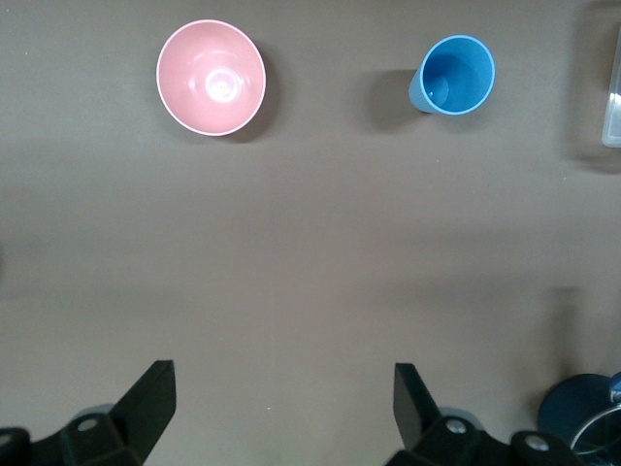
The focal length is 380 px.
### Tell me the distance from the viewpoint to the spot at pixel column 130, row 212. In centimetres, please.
55.3 centimetres

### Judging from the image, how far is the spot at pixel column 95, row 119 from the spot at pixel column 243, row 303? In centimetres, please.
33.9 centimetres

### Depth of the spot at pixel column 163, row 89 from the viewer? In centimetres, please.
47.4 centimetres

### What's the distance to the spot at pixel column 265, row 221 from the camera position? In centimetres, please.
55.5 centimetres

